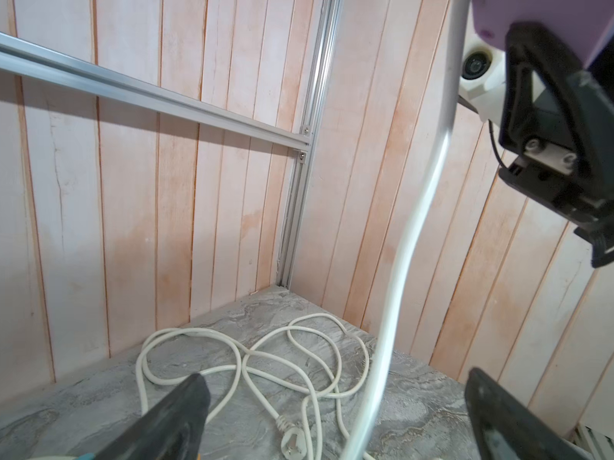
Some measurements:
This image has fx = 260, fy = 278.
Input: For alignment with the white plug, how much vertical motion in the tool frame does the gripper need (inches)?
Output: Down: 10.9 inches
Input: I need to center on the white plug. Shift left or right?
Output: Left
Input: how far forward along the tool axis is the white plug relative to the finger tips
Report lengths in inches.
Output: 4.7 inches
